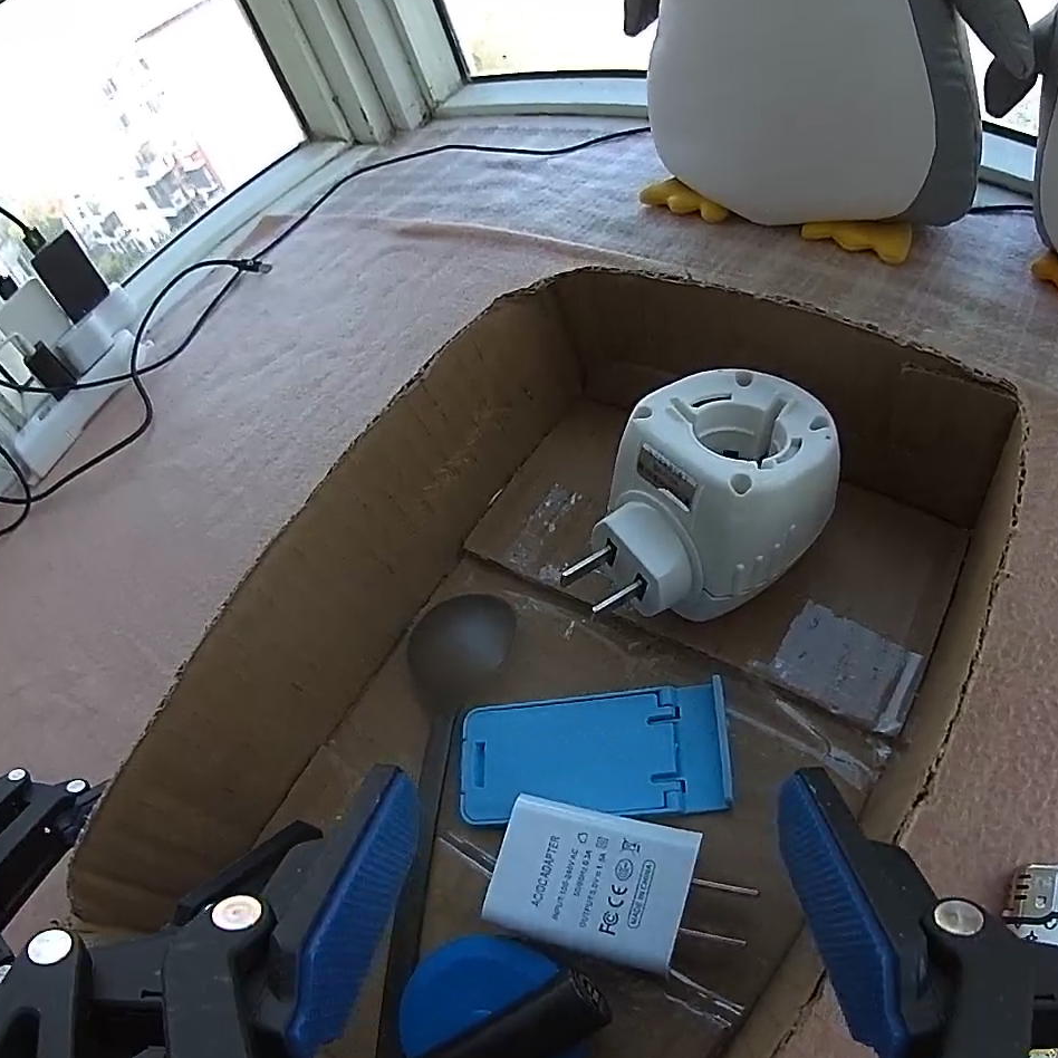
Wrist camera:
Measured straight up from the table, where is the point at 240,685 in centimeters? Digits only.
4.5
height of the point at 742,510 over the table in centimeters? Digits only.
5.7
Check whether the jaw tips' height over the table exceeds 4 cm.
yes
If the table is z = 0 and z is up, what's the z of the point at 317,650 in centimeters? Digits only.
2.9
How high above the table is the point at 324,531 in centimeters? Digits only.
5.3
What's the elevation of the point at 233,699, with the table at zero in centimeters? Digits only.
4.4
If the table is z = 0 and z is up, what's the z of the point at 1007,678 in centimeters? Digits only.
0.0
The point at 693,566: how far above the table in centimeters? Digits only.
4.0
